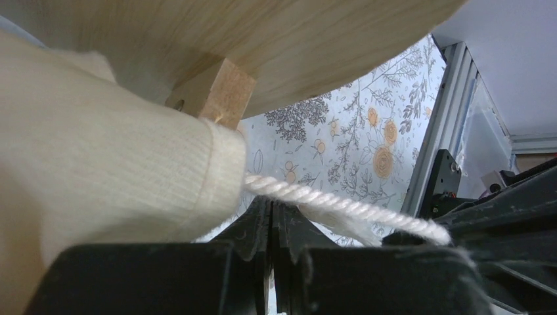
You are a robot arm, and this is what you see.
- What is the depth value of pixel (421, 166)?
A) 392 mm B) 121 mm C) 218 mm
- A
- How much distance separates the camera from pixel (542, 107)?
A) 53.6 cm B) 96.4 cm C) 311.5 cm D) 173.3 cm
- A
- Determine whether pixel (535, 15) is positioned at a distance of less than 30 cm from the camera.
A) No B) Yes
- A
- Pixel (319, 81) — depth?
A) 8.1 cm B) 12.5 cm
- A
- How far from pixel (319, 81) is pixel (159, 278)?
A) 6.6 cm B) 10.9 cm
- A
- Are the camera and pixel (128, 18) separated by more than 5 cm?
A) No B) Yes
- B
